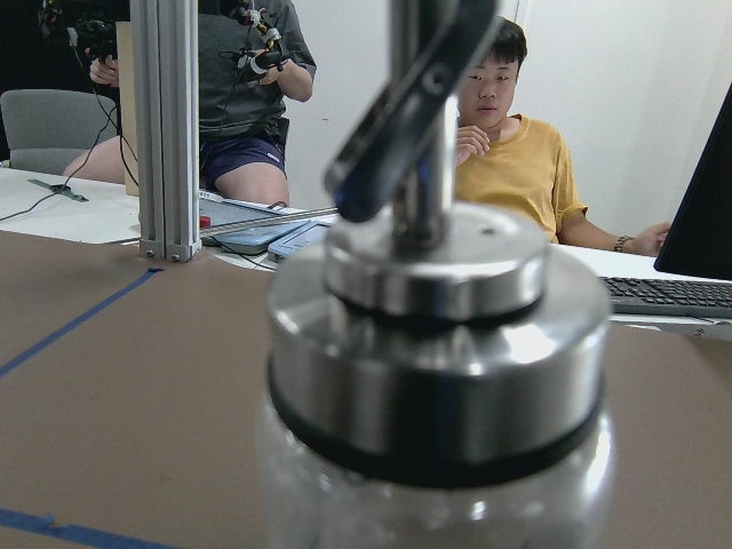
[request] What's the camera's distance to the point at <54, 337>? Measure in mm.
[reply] Its depth is about 458 mm.
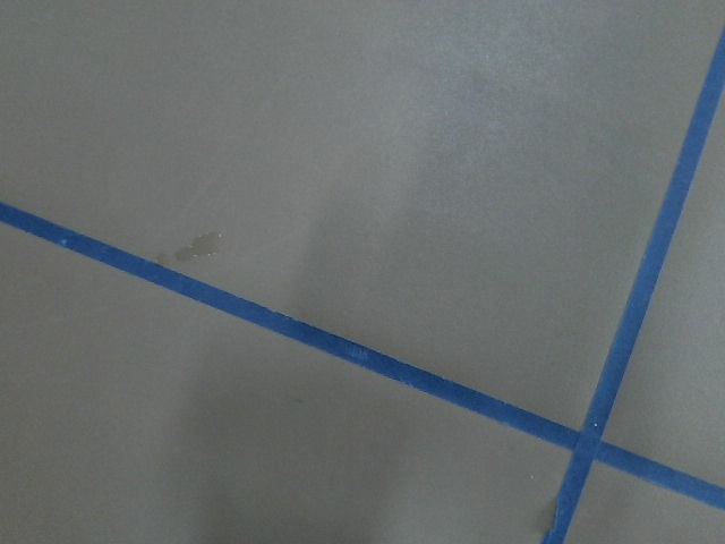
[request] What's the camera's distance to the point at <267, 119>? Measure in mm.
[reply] Its depth is about 280 mm.
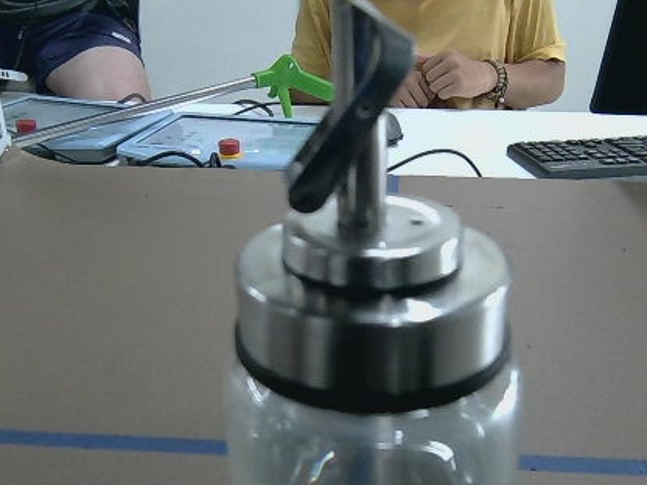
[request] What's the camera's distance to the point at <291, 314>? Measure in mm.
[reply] Its depth is about 115 mm.
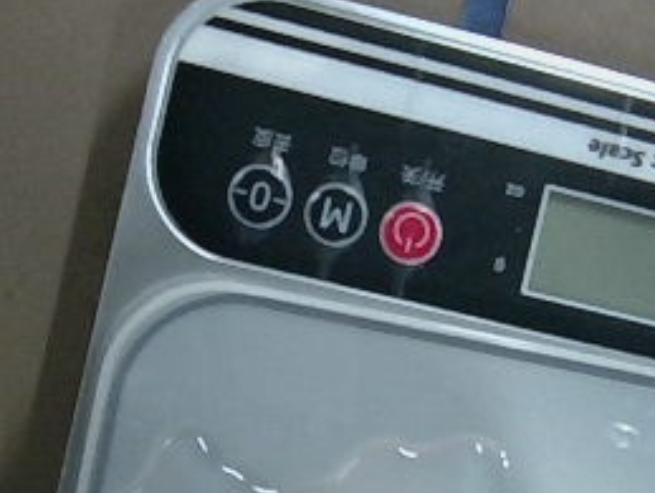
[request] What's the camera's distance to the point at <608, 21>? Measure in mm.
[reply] Its depth is about 253 mm.
